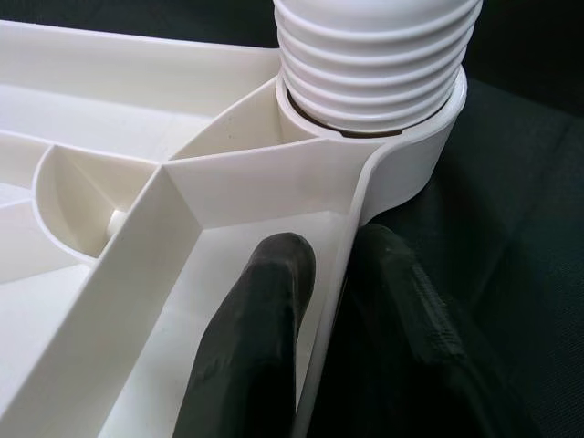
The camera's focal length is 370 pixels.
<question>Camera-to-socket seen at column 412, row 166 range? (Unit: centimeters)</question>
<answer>10.8 cm</answer>
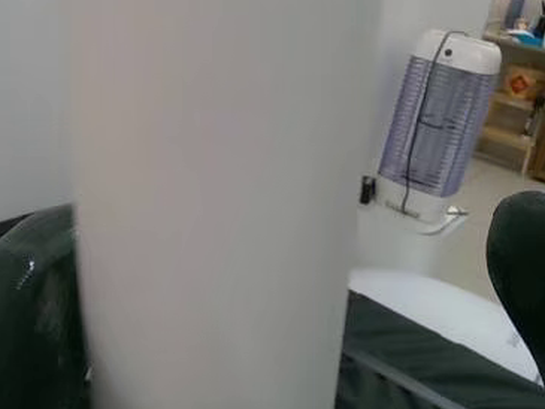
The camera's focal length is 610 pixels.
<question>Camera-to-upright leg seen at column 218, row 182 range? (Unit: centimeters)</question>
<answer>6.6 cm</answer>
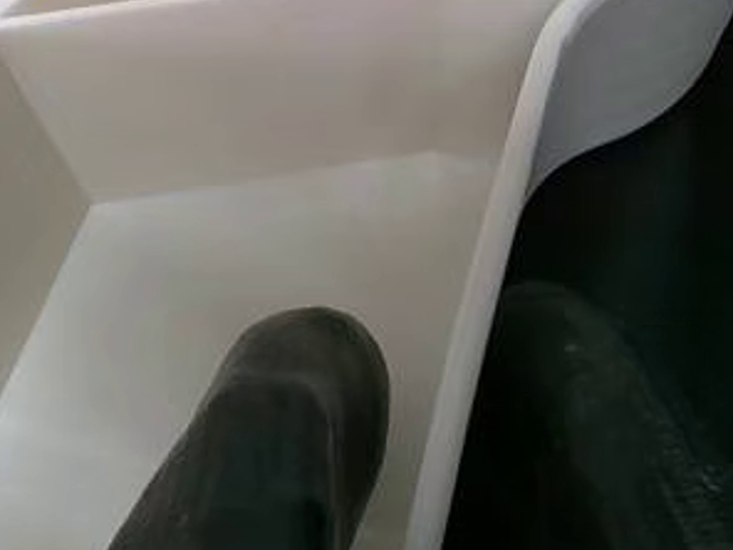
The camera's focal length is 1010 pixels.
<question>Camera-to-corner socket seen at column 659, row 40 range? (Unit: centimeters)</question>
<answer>10.1 cm</answer>
